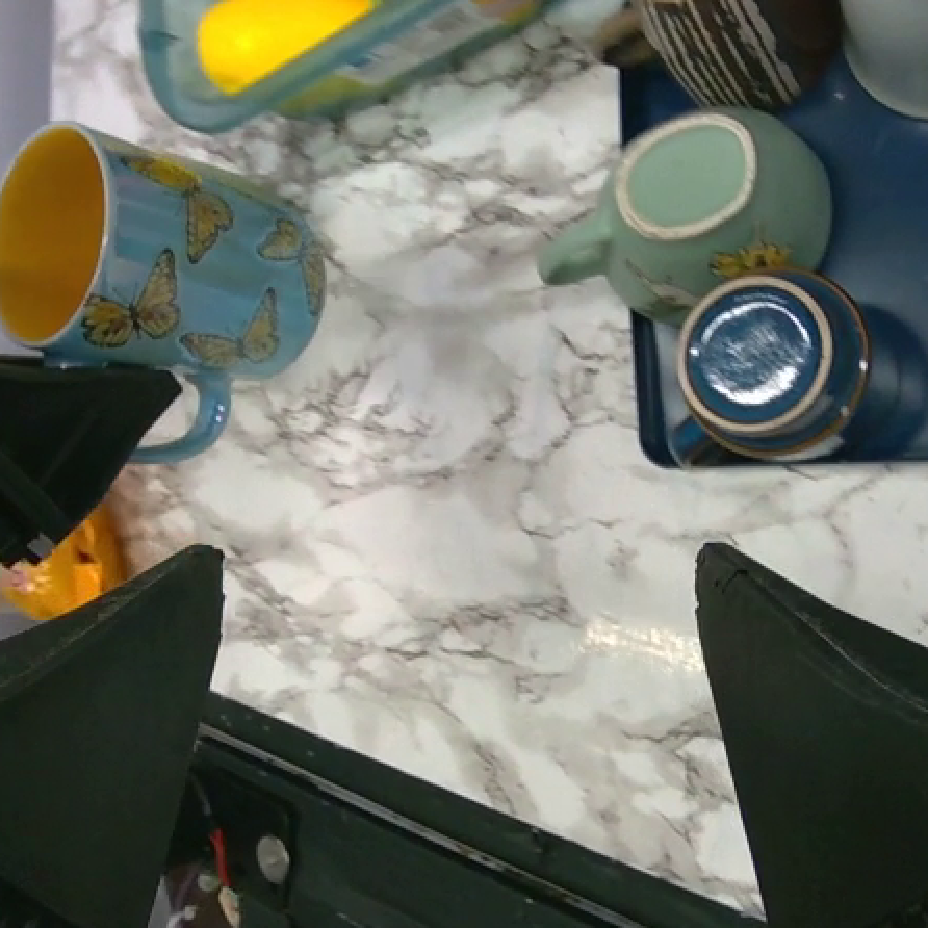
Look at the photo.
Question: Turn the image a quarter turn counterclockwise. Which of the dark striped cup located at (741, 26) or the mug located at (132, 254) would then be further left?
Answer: the dark striped cup

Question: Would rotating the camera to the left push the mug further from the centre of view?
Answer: no

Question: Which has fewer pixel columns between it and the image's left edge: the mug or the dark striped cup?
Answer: the mug

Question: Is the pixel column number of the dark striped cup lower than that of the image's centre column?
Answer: no

